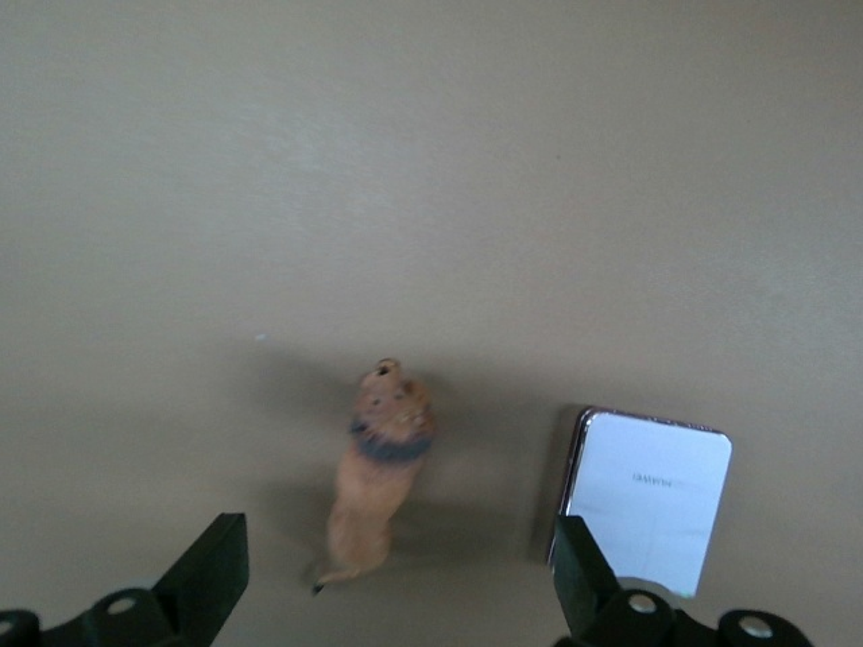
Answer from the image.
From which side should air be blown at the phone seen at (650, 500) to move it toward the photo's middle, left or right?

right

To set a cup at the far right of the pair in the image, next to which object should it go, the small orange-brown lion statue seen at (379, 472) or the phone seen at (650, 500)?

the phone

